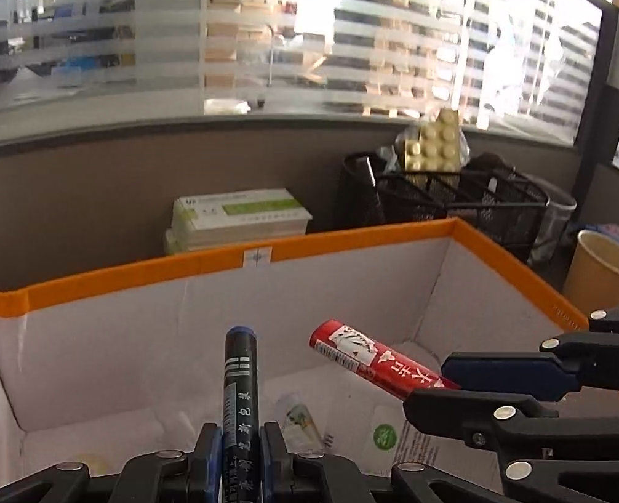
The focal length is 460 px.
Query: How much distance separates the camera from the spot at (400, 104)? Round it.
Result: The spot at (400, 104) sits about 40 cm away.
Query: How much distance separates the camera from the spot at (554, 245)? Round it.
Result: The spot at (554, 245) sits about 48 cm away.
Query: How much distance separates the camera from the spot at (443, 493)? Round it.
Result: The spot at (443, 493) sits about 8 cm away.
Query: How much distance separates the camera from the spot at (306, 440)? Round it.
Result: The spot at (306, 440) sits about 24 cm away.
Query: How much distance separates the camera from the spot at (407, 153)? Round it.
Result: The spot at (407, 153) sits about 40 cm away.
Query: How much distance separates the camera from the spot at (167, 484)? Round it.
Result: The spot at (167, 484) sits about 9 cm away.
